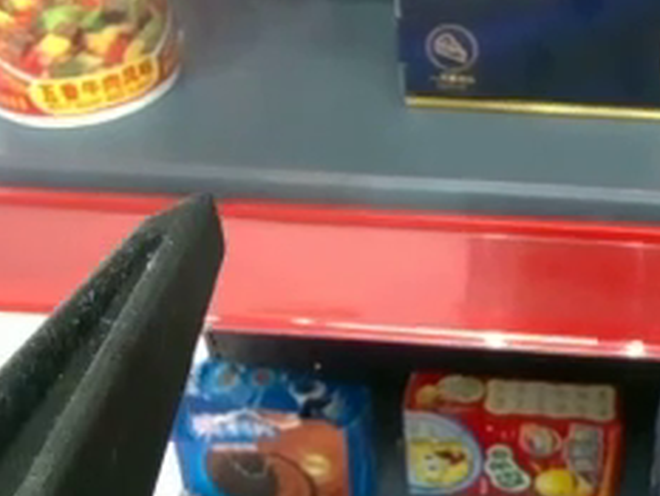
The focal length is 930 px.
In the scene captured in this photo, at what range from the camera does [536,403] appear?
59.9cm

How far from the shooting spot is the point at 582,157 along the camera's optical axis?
0.304 meters

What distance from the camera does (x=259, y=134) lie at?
0.336 metres

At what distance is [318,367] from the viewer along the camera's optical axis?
2.138 ft

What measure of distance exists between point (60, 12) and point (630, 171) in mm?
193

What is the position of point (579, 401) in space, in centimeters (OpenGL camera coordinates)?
(16.7, -10.2, -59.4)

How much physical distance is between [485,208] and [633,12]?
8.0cm

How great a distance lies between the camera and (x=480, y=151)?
0.313 metres

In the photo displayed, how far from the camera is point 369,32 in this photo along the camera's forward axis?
0.382 meters

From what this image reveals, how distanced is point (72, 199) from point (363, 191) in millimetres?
102

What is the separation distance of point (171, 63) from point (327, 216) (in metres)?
0.092

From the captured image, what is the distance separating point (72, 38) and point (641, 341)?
21.6cm

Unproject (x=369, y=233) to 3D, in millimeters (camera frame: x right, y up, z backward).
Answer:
(15, 5, -310)

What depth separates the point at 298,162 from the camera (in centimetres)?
32.0

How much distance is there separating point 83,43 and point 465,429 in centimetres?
38.2

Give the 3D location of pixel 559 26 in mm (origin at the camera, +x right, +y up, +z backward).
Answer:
(77, 74, -301)

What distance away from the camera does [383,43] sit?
37.4cm

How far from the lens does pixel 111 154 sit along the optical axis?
0.338m
